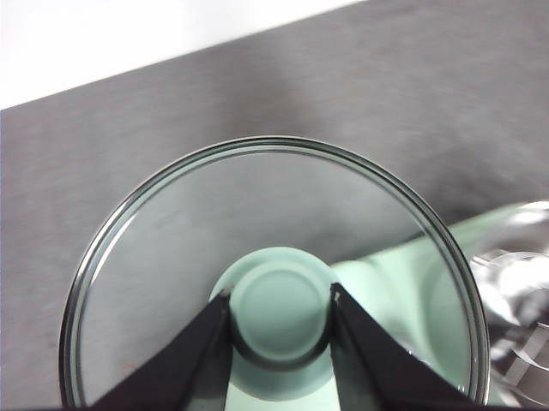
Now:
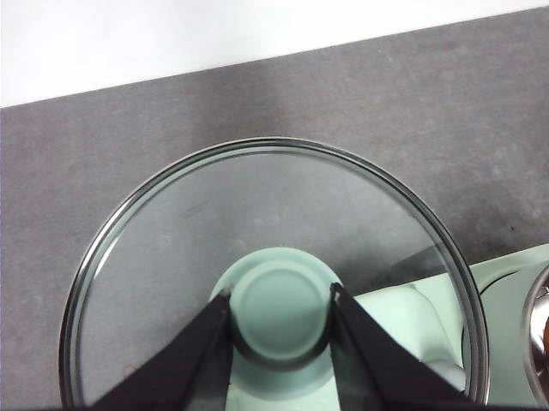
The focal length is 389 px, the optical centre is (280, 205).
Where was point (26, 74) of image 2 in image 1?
out of view
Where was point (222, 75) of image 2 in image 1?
[175, 66]
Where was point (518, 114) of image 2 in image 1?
[483, 73]
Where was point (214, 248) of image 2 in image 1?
[178, 242]
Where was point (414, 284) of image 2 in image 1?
[373, 257]
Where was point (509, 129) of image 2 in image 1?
[475, 90]
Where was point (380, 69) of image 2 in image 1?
[337, 42]
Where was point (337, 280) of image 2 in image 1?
on the gripper
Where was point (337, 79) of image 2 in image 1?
[293, 57]
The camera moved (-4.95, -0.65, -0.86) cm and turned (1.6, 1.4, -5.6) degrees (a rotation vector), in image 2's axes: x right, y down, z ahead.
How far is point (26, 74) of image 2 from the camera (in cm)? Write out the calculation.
In image 1: out of view, so can't triangulate
Depth by eye ≈ 41.5 cm
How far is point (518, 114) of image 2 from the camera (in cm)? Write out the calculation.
In image 1: (483, 73)
Lens distortion: small
Corrected for the turn = (483, 73) rotated by (-1.6, -1.4, 5.6) degrees = (481, 106)
Disparity in x = 481 − 518 = -37 px
Pixels from centre = 481 − 280 = 201 px
Depth = (focal length × move right − pixels from centre × move ahead) / disparity = (389 × (-4.95) − 201 × (-0.86)) / (-37) = (-1925.55 − (-172.86)) / (-37) = -1752.69 / (-37) = 47.4 cm
